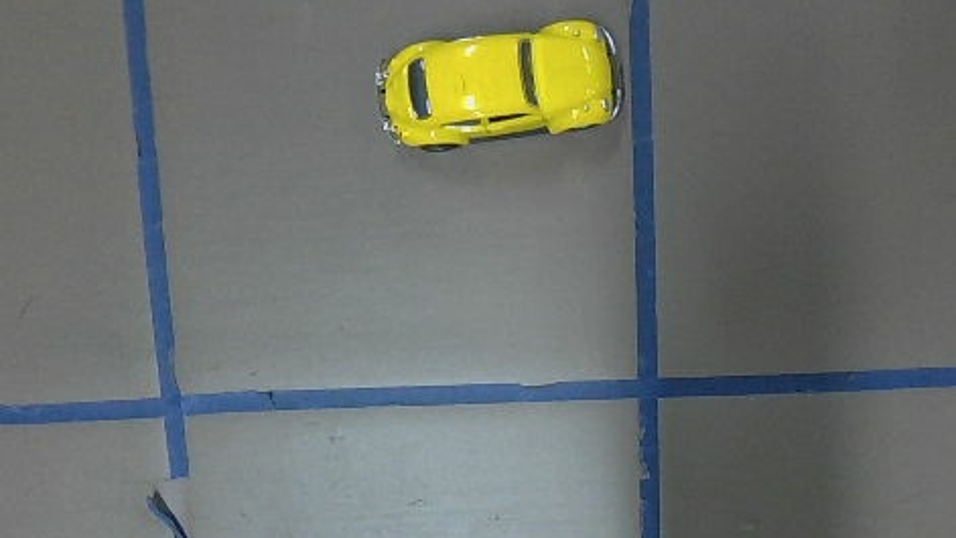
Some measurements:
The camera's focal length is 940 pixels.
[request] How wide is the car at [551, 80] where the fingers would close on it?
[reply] 4.6 cm
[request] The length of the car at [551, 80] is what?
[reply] 11.3 cm
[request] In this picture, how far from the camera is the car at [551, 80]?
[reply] 42.6 cm
